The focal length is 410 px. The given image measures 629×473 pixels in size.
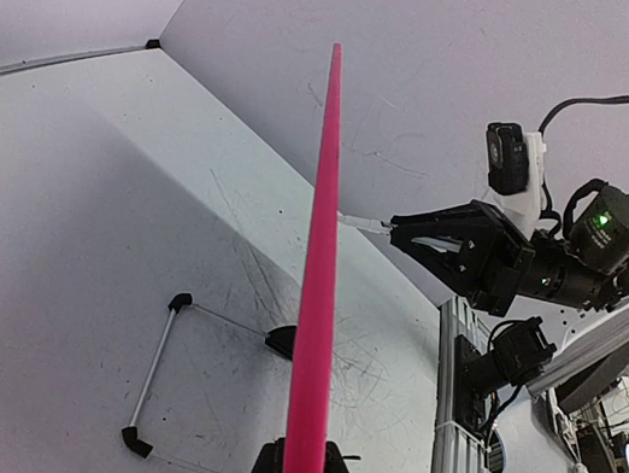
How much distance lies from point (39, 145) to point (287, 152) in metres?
0.442

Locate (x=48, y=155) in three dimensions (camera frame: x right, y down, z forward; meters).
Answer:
(-0.269, -0.084, 0.351)

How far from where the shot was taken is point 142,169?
43.8 centimetres

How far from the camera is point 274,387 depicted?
1.220 ft

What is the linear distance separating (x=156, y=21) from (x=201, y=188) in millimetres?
388

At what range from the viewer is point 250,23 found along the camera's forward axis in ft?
2.110

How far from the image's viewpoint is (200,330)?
0.358 meters

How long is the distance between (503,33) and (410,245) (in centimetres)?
44.3

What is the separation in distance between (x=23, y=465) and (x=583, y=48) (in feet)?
2.696

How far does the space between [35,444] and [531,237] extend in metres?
0.404

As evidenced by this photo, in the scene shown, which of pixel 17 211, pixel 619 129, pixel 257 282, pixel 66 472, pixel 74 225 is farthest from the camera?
pixel 619 129

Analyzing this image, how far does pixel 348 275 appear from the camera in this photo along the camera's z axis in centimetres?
59.5

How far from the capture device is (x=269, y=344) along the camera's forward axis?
40.4cm

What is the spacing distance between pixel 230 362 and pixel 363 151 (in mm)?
447

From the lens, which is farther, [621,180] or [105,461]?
[621,180]

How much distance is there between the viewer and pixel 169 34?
2.243 feet

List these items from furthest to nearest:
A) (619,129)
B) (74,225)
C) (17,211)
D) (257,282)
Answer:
1. (619,129)
2. (257,282)
3. (74,225)
4. (17,211)

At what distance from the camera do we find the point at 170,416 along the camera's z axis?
0.283m

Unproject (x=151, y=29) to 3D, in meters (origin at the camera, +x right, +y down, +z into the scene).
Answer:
(-0.294, -0.379, 0.644)

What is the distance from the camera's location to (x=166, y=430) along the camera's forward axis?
0.274 m

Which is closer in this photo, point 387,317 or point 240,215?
point 240,215

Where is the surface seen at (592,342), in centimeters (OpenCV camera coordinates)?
(56.9, 21.0, 68.8)

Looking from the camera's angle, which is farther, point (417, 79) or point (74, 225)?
point (417, 79)
